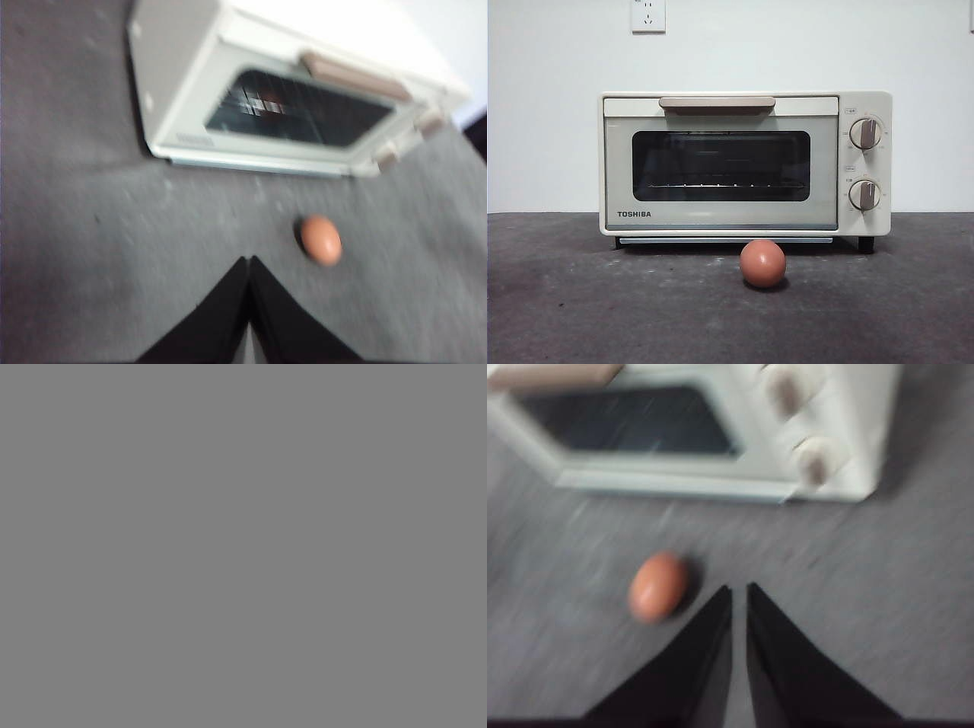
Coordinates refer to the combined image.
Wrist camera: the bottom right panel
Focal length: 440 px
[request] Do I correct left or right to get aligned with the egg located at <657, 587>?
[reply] left
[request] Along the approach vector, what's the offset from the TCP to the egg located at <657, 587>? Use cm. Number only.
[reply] 20.4
